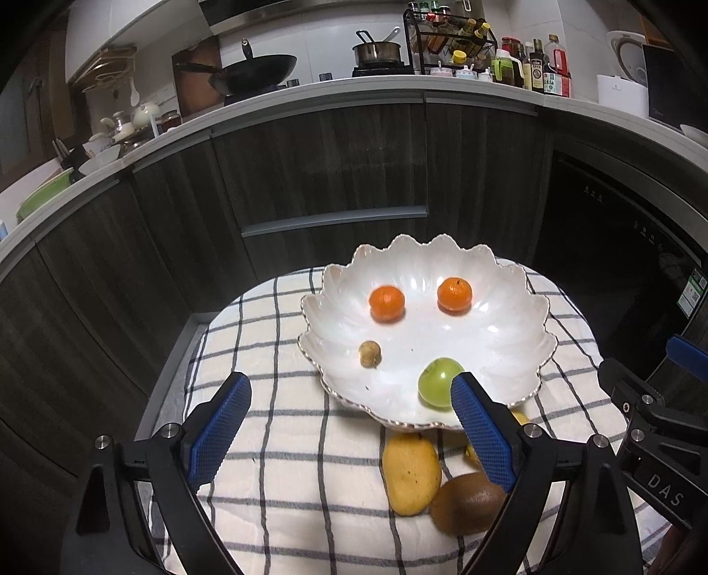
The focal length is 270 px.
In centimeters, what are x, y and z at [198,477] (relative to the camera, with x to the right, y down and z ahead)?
(-4.4, 5.1, 5.7)

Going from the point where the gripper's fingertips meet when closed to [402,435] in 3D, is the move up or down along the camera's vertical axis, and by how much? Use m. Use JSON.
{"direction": "down", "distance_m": 0.083}

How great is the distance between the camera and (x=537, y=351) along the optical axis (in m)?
0.235

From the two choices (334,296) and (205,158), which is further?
(205,158)

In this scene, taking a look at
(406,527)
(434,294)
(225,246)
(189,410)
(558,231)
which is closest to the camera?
(406,527)

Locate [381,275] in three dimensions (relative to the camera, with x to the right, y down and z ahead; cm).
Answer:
(4.3, -3.6, 38.5)

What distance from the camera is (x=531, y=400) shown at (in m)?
0.240

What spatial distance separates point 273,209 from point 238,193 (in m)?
0.122

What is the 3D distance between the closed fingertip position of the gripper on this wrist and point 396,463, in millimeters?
126

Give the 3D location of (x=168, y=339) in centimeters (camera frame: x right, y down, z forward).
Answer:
(-72.0, 15.4, 89.4)

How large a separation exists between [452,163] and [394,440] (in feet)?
2.353

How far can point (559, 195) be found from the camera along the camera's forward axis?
0.582m

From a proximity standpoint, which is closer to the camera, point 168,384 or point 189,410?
point 189,410

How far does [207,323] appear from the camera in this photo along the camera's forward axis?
1.109 m

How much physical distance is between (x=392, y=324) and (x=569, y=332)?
265 millimetres

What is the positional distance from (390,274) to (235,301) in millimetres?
264

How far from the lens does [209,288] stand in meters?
0.974

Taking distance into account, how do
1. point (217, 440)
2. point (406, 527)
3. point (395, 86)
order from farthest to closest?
point (395, 86) → point (406, 527) → point (217, 440)

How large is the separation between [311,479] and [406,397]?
0.419ft

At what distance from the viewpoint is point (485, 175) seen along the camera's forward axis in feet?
2.194

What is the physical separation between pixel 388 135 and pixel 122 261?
35.87 inches

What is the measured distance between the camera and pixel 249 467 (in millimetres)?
227

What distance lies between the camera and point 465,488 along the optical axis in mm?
158

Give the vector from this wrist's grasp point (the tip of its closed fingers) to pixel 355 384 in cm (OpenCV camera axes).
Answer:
(0.6, 5.3, 14.8)

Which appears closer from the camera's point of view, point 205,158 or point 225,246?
point 205,158

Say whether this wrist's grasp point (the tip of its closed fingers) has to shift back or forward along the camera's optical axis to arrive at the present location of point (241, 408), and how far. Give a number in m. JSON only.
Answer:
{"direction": "back", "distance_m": 0.033}

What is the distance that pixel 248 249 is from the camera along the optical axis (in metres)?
0.858
